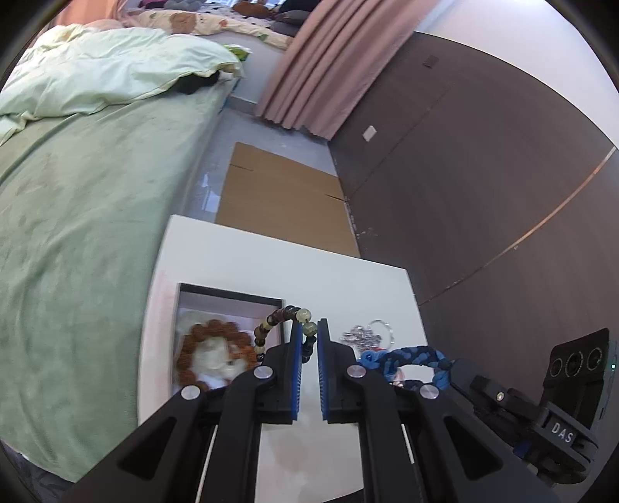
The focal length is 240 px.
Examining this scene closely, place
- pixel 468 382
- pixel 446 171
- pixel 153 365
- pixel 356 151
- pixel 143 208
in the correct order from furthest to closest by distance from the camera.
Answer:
pixel 356 151 → pixel 446 171 → pixel 143 208 → pixel 153 365 → pixel 468 382

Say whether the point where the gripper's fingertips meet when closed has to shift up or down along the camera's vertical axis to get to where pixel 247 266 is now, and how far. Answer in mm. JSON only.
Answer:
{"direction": "up", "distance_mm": 33}

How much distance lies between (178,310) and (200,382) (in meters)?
0.07

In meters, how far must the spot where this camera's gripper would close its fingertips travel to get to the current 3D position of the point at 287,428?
0.17

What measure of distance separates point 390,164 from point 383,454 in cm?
122.9

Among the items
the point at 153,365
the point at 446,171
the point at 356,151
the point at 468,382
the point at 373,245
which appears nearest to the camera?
the point at 468,382

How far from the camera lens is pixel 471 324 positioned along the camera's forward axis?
608 mm

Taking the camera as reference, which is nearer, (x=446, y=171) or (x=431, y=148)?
(x=446, y=171)

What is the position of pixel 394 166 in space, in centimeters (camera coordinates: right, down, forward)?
(41.3, -48.5, 104.8)

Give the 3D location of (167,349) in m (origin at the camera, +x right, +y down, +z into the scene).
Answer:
(-0.146, 0.087, 0.202)

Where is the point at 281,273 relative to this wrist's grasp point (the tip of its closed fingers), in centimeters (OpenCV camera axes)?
(-3.9, -2.3, 19.7)

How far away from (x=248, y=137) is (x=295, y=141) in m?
0.38

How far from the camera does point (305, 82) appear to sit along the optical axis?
3.904ft

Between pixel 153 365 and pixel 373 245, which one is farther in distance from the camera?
pixel 373 245

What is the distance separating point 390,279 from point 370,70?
151.1 cm

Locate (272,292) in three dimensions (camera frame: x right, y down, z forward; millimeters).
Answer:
(-48, 35, 306)

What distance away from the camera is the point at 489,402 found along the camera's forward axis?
0.10 m

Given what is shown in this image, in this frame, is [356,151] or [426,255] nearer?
[426,255]

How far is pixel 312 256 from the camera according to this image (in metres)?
0.37

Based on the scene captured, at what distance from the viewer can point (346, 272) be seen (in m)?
0.39

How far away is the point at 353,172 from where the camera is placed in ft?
4.44

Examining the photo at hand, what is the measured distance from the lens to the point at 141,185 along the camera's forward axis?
0.28 metres

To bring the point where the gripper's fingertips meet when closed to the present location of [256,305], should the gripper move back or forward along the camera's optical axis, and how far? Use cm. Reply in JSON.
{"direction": "forward", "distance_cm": 10.3}

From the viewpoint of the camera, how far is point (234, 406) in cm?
6.2

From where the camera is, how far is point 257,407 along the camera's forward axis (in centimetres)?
6.8

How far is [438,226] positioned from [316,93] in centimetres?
116.7

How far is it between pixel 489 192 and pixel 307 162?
43.68 inches
